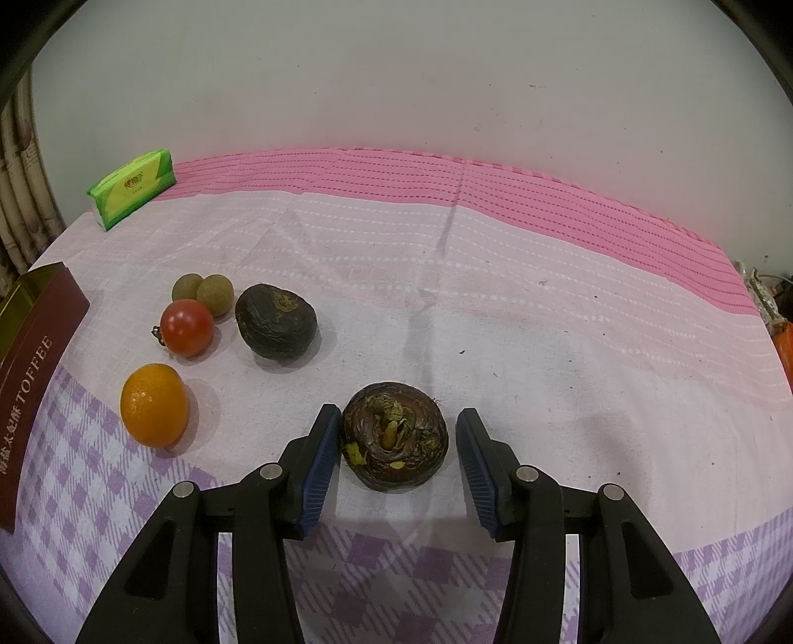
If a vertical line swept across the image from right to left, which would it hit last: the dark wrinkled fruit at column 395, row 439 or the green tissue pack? The green tissue pack.
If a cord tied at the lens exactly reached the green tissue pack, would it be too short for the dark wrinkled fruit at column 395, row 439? No.
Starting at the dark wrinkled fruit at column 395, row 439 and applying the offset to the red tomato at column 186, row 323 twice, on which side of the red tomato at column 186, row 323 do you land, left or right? Left.
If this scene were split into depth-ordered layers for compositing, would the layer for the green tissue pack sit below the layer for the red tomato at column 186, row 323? Yes.
